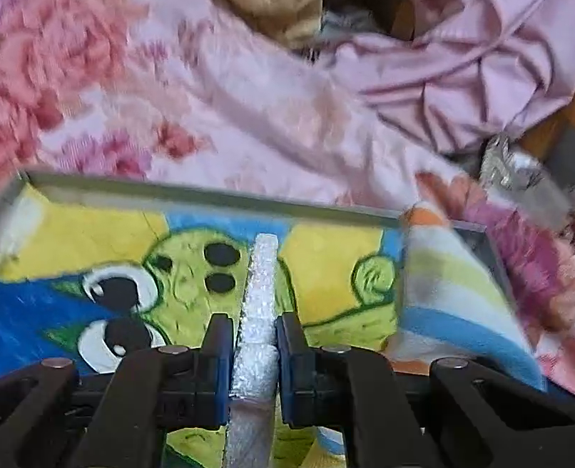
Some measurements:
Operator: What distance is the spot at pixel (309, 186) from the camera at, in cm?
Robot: 44.8 cm
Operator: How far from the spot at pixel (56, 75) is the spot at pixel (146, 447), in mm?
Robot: 450 mm
